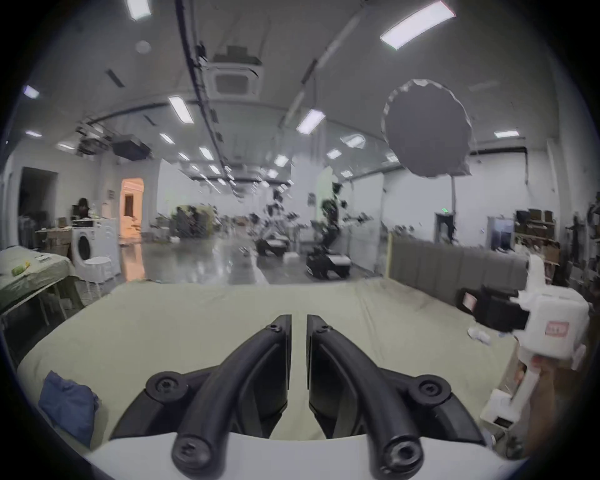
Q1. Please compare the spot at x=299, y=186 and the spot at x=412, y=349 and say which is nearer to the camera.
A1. The spot at x=412, y=349.

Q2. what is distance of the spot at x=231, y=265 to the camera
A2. 10.5 ft.

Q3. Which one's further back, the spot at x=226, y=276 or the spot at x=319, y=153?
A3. The spot at x=319, y=153.

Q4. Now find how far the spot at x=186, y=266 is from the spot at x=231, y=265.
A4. 2.9 ft.

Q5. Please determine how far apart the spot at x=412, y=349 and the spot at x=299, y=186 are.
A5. 21.1 ft.

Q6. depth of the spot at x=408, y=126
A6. 3.7 ft.

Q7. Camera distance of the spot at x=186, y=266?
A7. 9.3 ft.

